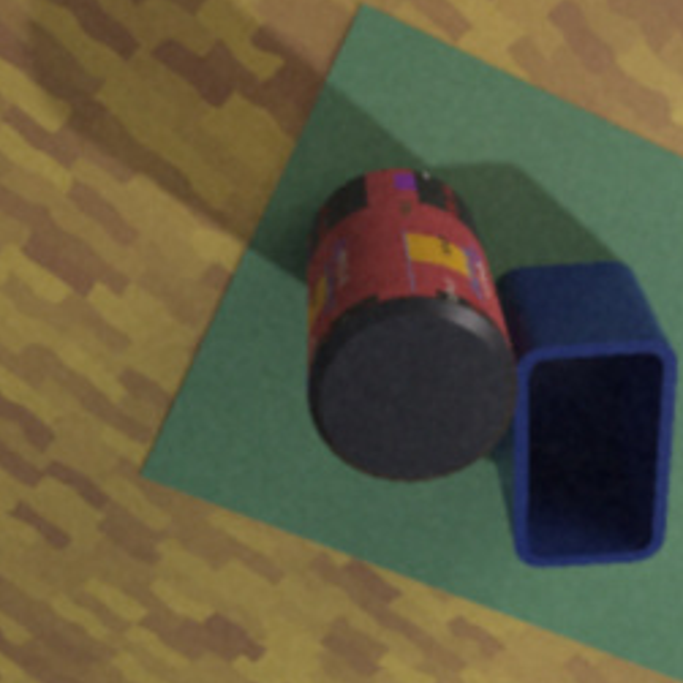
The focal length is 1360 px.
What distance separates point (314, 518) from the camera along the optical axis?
1.921 ft

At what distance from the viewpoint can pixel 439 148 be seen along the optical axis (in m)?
0.51

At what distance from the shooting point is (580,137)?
1.680 ft

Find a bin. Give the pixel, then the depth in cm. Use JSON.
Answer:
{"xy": [586, 417], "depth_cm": 56.2}

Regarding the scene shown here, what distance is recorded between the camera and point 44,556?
593 mm

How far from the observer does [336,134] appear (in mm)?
509

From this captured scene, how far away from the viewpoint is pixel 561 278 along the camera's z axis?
522mm

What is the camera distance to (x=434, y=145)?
51.2 cm

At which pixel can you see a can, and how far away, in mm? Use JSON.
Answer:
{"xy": [404, 330], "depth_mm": 410}

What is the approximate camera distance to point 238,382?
55.5 centimetres
